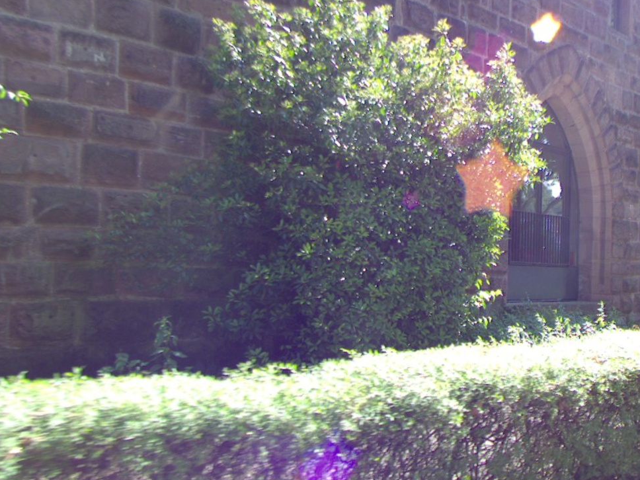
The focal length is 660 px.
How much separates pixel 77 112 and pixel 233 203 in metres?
2.05

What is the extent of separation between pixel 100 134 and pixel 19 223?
49.9 inches

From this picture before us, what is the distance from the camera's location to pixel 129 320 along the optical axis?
7511 millimetres

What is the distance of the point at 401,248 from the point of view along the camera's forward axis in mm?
7327

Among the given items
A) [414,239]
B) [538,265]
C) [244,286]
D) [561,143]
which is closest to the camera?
[244,286]

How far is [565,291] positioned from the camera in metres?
14.2

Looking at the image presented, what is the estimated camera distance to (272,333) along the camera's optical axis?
7.58 m

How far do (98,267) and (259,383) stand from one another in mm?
2206

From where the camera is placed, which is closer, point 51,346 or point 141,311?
point 51,346

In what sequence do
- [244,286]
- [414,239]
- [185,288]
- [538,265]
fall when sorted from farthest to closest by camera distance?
1. [538,265]
2. [185,288]
3. [414,239]
4. [244,286]

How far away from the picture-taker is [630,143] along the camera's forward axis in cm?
1493

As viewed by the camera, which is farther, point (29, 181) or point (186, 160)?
point (186, 160)

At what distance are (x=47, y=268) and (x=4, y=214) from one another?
668 mm

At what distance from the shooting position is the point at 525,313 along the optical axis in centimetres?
1100

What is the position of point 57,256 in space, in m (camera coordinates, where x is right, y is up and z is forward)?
(-2.78, -0.19, 7.17)

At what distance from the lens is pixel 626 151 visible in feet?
48.2

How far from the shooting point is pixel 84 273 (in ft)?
24.1

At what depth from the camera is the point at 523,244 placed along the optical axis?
1317cm

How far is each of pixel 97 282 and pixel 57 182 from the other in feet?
3.66

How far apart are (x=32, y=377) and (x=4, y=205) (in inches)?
67.7

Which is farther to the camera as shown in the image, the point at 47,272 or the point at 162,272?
the point at 162,272

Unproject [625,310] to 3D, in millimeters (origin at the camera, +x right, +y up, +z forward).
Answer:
(5972, -1319, 12456)

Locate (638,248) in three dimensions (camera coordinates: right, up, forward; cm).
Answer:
(742, -19, 1488)
